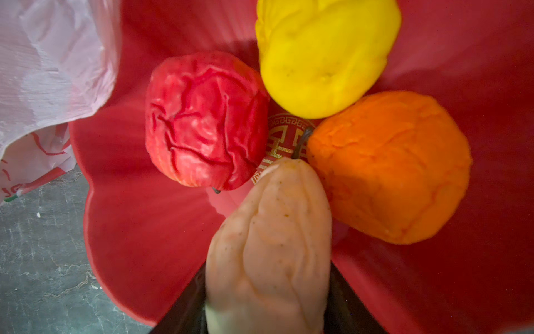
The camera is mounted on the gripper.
Q1. In this image, is the red fruit seen at <208, 98> narrower than 3 centimeters? Return a boolean.
A1. False

Q2. How far is the orange fruit seen at <390, 159> from the red fruit seen at <208, 98>?
A2. Around 7.7 centimeters.

Q3. How far is the red fruit seen at <208, 98> from where the picture was taken?
A3. Around 8.1 centimeters.

